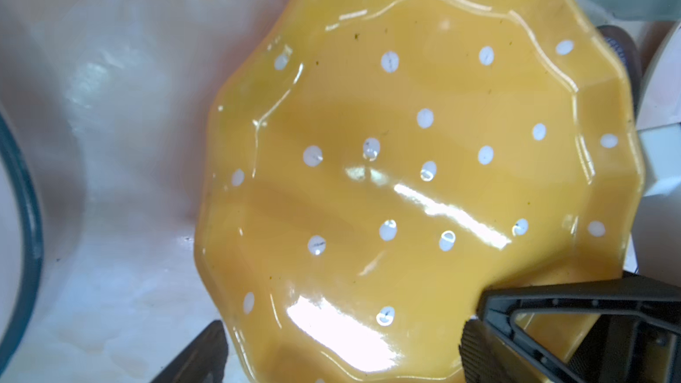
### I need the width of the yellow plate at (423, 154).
about 7.2 inches

